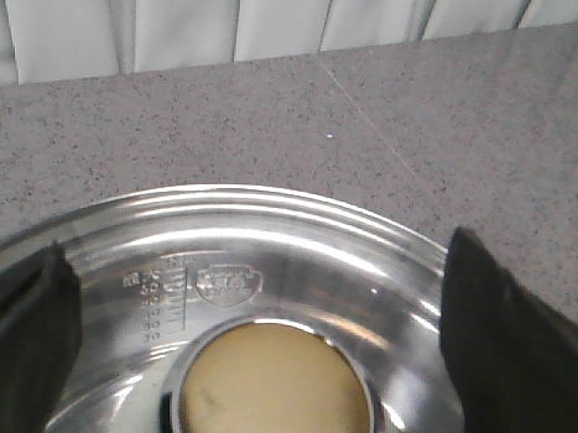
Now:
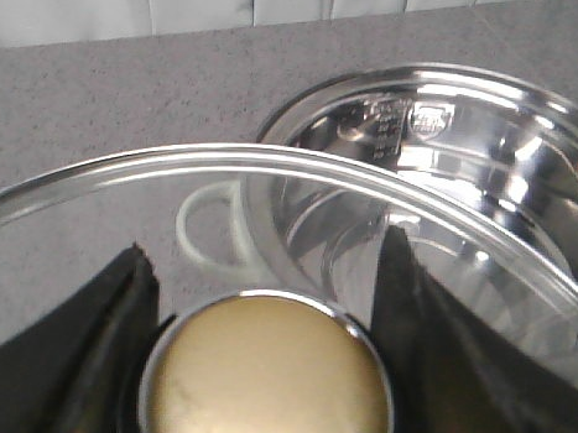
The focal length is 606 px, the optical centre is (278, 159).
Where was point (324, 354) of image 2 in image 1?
moved
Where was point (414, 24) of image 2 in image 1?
[244, 79]
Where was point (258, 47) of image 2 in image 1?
[20, 119]
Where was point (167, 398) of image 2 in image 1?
moved
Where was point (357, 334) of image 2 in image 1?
moved
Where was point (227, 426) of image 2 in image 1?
moved
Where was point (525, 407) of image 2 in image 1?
on the gripper
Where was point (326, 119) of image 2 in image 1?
hidden
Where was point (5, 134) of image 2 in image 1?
out of view
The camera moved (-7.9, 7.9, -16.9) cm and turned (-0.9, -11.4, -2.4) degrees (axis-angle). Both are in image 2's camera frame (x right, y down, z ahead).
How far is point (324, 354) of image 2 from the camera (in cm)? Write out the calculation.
Match in image 1: it moved, so can't triangulate
Depth by eye ≈ 9.9 cm
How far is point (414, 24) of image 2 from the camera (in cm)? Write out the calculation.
Match in image 1: (244, 79)
Lens distortion: small
Without the rotation = (244, 79) rotated by (0.9, 11.4, 2.4) degrees = (369, 70)
Disparity in y = 70 - 24 = 46 px
Pixels from centre = 70 - 159 = -89 px
Depth = (focal length * move down - pixels from centre * move ahead) / disparity = (606 * 7.9 - (-89) * (-16.9)) / 46 = (4787.4 - 1504.1) / 46 = 3283.3 / 46 = 71.4 cm
